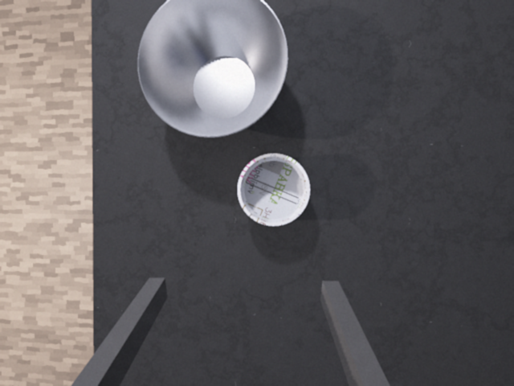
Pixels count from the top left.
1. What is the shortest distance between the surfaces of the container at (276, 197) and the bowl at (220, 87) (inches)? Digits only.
1.4
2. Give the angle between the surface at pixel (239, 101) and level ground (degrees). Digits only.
0
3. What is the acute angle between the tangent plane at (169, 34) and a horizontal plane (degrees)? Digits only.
61
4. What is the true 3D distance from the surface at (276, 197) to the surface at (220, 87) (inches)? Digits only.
6.6
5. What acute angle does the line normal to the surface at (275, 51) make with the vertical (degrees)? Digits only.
60
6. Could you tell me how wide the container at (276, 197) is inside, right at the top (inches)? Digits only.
3.0
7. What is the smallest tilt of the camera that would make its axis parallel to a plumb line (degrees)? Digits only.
5
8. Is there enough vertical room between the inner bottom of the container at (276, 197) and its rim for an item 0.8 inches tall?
Yep
